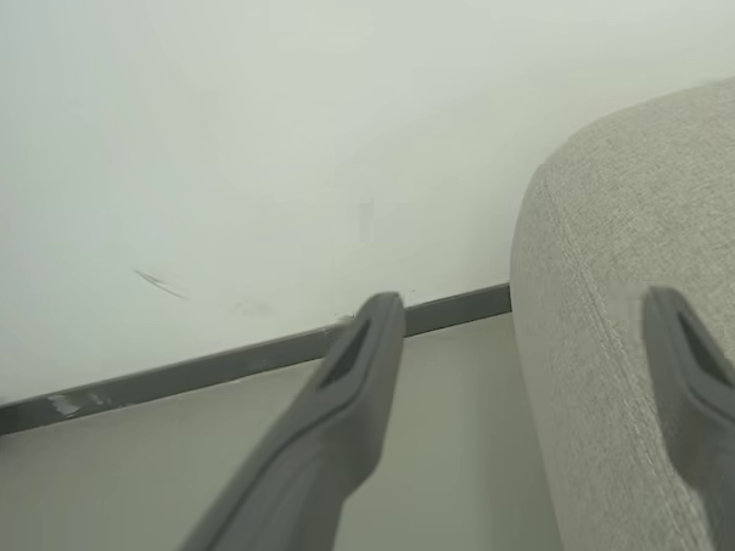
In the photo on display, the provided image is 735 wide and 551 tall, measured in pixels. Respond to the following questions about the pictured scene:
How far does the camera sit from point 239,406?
847mm

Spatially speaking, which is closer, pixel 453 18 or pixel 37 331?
pixel 453 18

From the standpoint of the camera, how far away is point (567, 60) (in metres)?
0.629

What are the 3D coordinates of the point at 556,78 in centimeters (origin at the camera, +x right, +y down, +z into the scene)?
(20.4, -21.5, 64.0)

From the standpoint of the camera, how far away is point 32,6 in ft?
2.093

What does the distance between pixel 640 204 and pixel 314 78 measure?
444 millimetres

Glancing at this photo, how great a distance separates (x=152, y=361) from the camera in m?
0.888

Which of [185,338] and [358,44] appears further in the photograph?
[185,338]

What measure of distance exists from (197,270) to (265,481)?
0.749 m

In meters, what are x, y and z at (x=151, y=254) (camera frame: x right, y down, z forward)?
(-0.253, -0.023, 0.787)

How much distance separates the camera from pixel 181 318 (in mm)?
842

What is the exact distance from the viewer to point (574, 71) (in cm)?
63.4

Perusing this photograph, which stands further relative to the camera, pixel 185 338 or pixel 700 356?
pixel 185 338

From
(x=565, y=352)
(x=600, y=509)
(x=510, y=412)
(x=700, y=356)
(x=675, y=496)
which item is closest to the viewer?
(x=700, y=356)

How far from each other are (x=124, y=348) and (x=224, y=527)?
2.825ft

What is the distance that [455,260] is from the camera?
78.0cm

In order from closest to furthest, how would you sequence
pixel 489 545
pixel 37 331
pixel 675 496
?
pixel 675 496 < pixel 489 545 < pixel 37 331

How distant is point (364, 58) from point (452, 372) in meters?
0.380

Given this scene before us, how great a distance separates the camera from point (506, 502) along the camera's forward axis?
1.931 feet

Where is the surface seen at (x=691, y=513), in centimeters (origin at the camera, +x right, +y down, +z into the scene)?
(10.6, 7.8, 17.6)

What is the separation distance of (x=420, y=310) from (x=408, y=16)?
349 millimetres

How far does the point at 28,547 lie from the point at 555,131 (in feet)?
2.582

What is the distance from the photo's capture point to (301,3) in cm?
61.9
